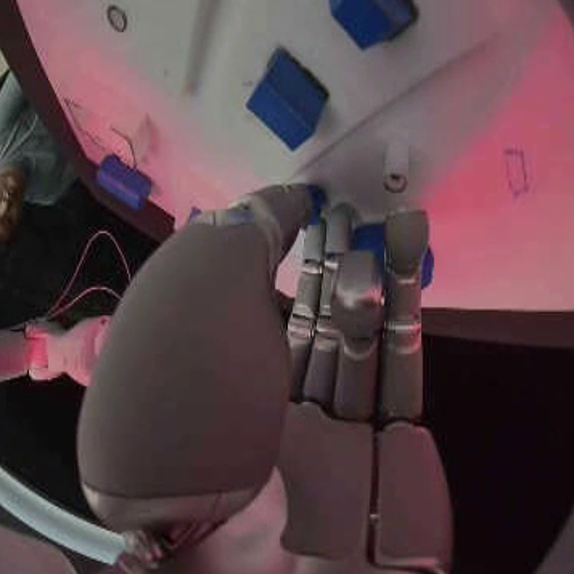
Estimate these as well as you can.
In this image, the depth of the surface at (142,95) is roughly 9.5 centimeters.
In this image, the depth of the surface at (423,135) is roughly 7.0 centimeters.
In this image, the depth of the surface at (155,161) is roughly 17.0 centimeters.
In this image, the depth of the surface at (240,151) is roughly 12.0 centimeters.
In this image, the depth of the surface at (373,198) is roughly 11.2 centimeters.
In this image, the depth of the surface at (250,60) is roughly 6.4 centimeters.
